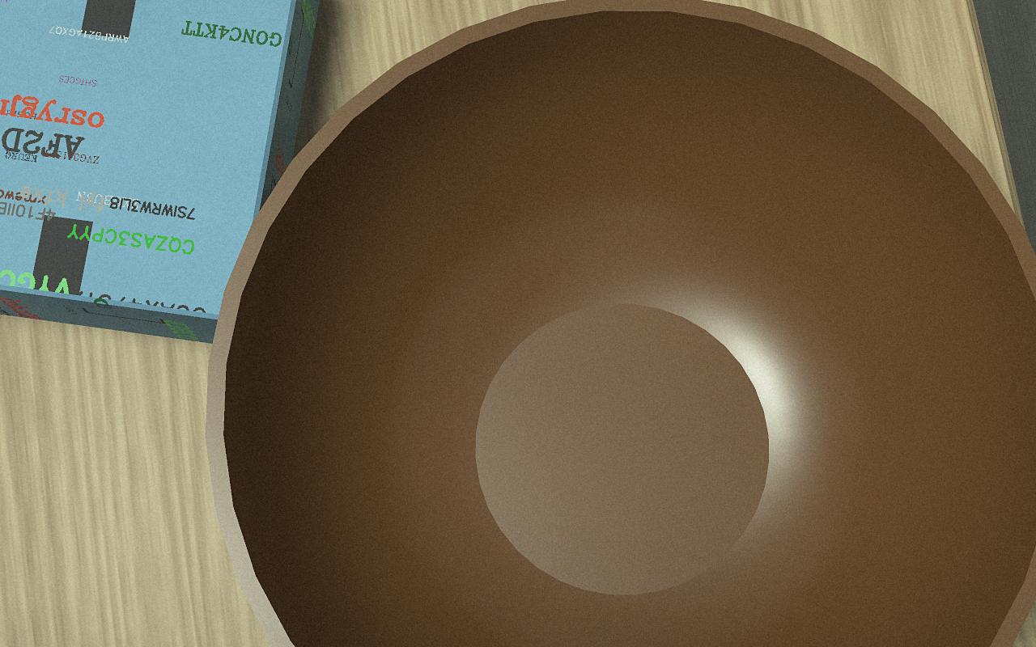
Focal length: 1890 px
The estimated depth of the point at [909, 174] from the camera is 13.2 inches.
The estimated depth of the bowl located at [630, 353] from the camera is 14.5 inches.
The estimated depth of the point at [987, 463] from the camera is 13.0 inches.
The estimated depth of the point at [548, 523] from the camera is 14.2 inches.
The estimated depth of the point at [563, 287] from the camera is 14.5 inches.
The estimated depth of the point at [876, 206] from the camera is 13.6 inches.
